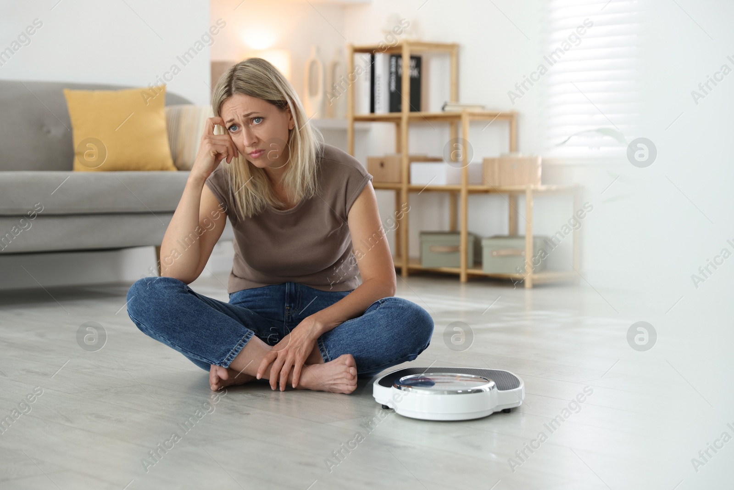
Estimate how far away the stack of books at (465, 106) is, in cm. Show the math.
Opposite edges: (442, 106), (484, 106)
Actual span: about 20.1 cm
Span in the image = 484 - 442 = 42 px
Focal length: about 840 px
Distance from the camera = focal length * actual span / span in the image = 840 * 20.1 / 42 = 402.0 cm
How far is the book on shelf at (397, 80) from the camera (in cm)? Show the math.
Opposite edges: (400, 55), (400, 112)
Actual span: about 28.8 cm
Span in the image = 112 - 55 = 57 px
Distance from the camera = focal length * actual span / span in the image = 840 * 28.8 / 57 = 424.4 cm
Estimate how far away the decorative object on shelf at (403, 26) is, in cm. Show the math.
Opposite edges: (381, 30), (419, 30)
Actual span: about 19.6 cm
Span in the image = 419 - 381 = 38 px
Distance from the camera = focal length * actual span / span in the image = 840 * 19.6 / 38 = 433.3 cm
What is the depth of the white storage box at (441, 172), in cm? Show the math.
Opposite edges: (410, 173), (482, 173)
Actual span: about 34.2 cm
Span in the image = 482 - 410 = 72 px
Distance from the camera = focal length * actual span / span in the image = 840 * 34.2 / 72 = 399.0 cm
